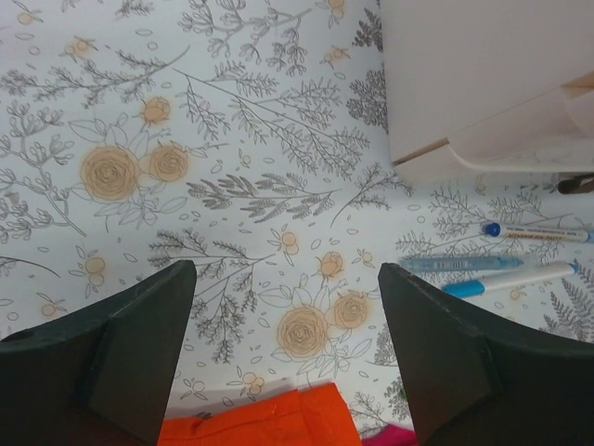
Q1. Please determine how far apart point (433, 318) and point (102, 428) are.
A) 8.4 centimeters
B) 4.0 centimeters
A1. A

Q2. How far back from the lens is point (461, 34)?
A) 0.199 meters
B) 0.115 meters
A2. A

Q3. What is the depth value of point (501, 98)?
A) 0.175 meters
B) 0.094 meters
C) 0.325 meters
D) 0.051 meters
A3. A

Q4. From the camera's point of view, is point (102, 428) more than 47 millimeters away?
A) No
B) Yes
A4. B

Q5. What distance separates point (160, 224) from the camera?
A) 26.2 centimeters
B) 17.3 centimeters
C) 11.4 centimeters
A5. A

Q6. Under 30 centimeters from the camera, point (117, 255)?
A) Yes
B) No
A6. A

